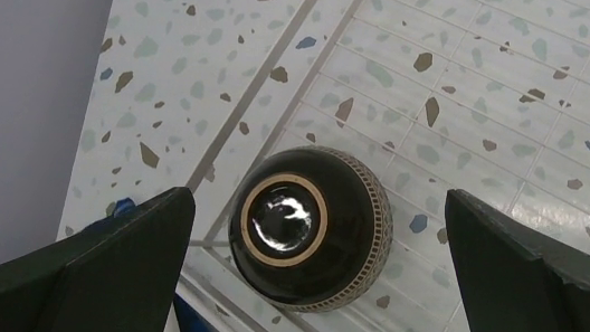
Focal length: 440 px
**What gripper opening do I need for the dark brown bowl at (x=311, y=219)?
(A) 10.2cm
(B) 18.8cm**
A

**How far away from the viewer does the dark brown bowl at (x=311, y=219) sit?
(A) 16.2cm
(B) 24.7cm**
B

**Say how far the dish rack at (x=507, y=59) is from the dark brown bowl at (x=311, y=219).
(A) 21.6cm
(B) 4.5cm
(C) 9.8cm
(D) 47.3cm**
A

